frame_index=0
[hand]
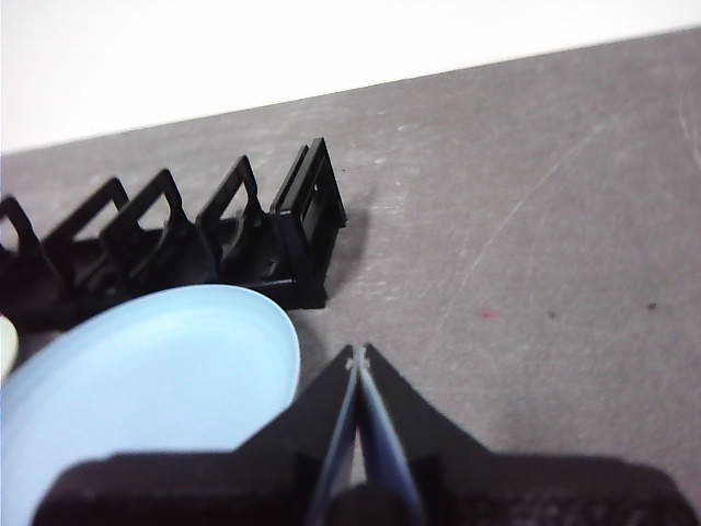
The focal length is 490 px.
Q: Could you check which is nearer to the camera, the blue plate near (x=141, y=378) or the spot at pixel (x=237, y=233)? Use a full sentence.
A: Of the blue plate near (x=141, y=378) and the spot at pixel (x=237, y=233), the camera is closer to the blue plate near (x=141, y=378).
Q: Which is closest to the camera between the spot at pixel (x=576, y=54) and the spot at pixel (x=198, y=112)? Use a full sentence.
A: In the depth comparison of the spot at pixel (x=576, y=54) and the spot at pixel (x=198, y=112), the closer one is the spot at pixel (x=576, y=54).
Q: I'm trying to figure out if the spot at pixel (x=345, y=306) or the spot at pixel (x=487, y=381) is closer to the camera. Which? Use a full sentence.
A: Between the spot at pixel (x=345, y=306) and the spot at pixel (x=487, y=381), the one closer to the camera is the spot at pixel (x=487, y=381).
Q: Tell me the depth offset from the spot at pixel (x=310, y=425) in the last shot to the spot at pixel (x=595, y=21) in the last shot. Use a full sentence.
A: The extra depth of the spot at pixel (x=595, y=21) in the last shot over the spot at pixel (x=310, y=425) in the last shot is 57.4 cm.
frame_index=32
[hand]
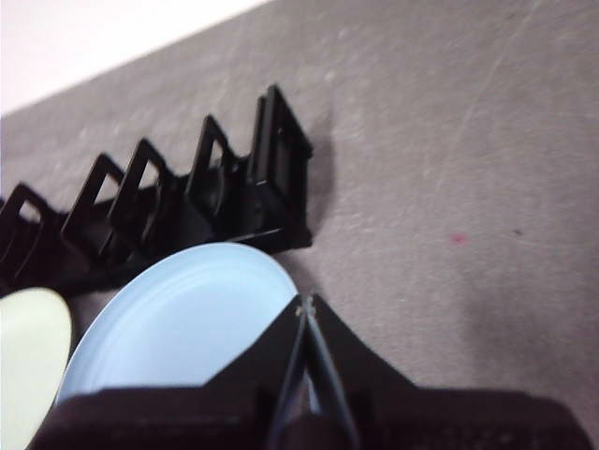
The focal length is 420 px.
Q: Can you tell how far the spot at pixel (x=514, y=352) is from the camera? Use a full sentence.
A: In this image, the depth of the spot at pixel (x=514, y=352) is roughly 23.1 cm.
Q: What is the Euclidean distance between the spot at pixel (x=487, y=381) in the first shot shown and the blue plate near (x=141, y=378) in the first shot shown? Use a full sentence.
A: The Euclidean distance from the spot at pixel (x=487, y=381) in the first shot shown to the blue plate near (x=141, y=378) in the first shot shown measures 21.8 cm.
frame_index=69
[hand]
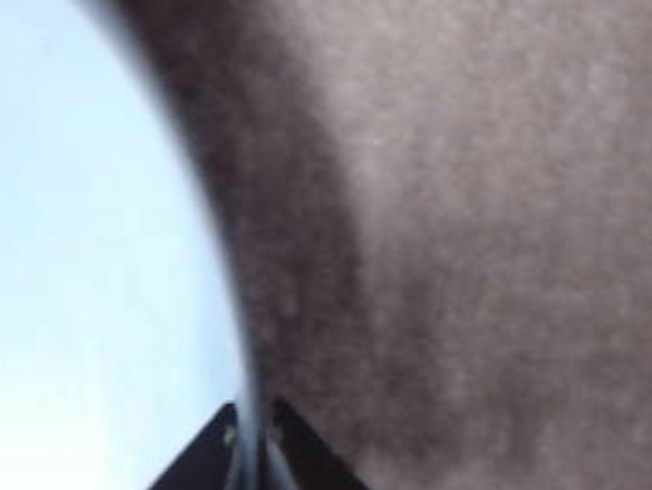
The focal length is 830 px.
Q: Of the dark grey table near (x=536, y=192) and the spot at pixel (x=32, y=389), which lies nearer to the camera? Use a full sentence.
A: When the dark grey table near (x=536, y=192) and the spot at pixel (x=32, y=389) are compared by distance to the camera, the closer is the dark grey table near (x=536, y=192).
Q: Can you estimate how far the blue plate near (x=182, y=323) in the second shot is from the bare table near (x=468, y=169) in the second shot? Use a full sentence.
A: As the crow flies, the bare table near (x=468, y=169) in the second shot to the blue plate near (x=182, y=323) in the second shot is 25.2 cm.
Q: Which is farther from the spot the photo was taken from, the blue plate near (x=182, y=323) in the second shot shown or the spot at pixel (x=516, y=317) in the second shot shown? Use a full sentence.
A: Of the blue plate near (x=182, y=323) in the second shot shown and the spot at pixel (x=516, y=317) in the second shot shown, the one with the larger depth is the blue plate near (x=182, y=323) in the second shot shown.
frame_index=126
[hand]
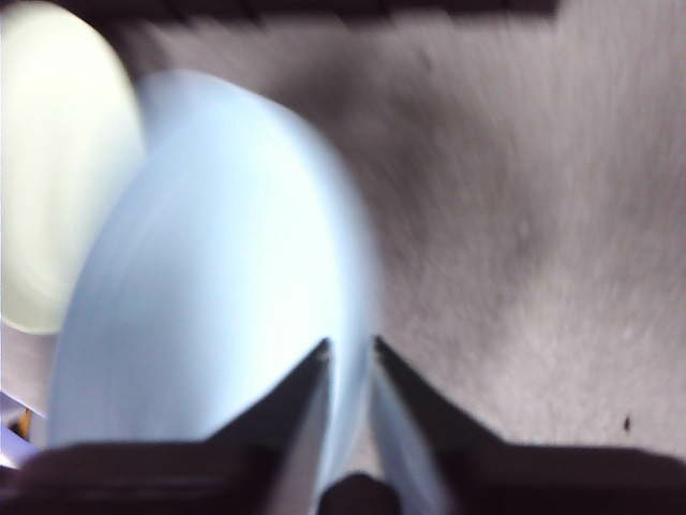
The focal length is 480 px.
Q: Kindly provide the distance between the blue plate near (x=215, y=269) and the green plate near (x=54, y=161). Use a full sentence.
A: The straight-line distance between the blue plate near (x=215, y=269) and the green plate near (x=54, y=161) is 20.8 cm.
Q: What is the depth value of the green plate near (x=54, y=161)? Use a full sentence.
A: The distance between the lens and the green plate near (x=54, y=161) is 33.5 cm.
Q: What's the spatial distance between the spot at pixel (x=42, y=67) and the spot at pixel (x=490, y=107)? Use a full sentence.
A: The Euclidean distance from the spot at pixel (x=42, y=67) to the spot at pixel (x=490, y=107) measures 30.9 cm.
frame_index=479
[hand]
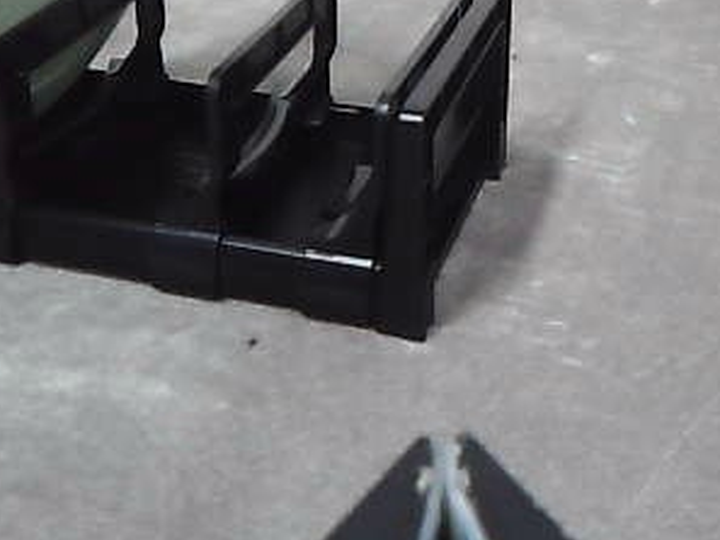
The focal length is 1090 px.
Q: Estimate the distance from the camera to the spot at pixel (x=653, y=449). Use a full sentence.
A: The spot at pixel (x=653, y=449) is at a depth of 29.7 cm.
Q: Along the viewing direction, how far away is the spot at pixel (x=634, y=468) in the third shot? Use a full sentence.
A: The distance between the lens and the spot at pixel (x=634, y=468) in the third shot is 12.4 cm.
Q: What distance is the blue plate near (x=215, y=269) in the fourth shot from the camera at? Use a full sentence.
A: From where the picture was taken, the blue plate near (x=215, y=269) in the fourth shot is about 20.7 cm away.
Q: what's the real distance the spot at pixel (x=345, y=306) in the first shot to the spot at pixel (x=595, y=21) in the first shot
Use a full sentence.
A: A straight line from the spot at pixel (x=345, y=306) in the first shot to the spot at pixel (x=595, y=21) in the first shot would be 57.7 cm long.
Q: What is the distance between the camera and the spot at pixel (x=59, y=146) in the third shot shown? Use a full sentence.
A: Along the camera's viewing axis, the spot at pixel (x=59, y=146) in the third shot shown is 15.0 cm out.
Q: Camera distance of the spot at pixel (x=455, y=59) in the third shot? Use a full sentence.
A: The camera is separated from the spot at pixel (x=455, y=59) in the third shot by 13.2 cm.
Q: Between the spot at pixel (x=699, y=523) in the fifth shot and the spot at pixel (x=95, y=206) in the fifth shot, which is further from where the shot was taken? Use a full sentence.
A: Comparing how far the spot at pixel (x=95, y=206) in the fifth shot and the spot at pixel (x=699, y=523) in the fifth shot are from the camera, the farther is the spot at pixel (x=95, y=206) in the fifth shot.
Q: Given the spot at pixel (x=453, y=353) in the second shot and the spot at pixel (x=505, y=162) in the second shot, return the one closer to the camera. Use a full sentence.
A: When the spot at pixel (x=453, y=353) in the second shot and the spot at pixel (x=505, y=162) in the second shot are compared by distance to the camera, the closer is the spot at pixel (x=453, y=353) in the second shot.
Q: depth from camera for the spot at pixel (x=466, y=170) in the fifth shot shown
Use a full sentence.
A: The range from the camera to the spot at pixel (x=466, y=170) in the fifth shot shown is 38.6 cm.
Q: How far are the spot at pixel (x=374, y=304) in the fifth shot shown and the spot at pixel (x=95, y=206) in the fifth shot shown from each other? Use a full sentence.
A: The actual distance between the spot at pixel (x=374, y=304) in the fifth shot shown and the spot at pixel (x=95, y=206) in the fifth shot shown is close to 11.1 cm.
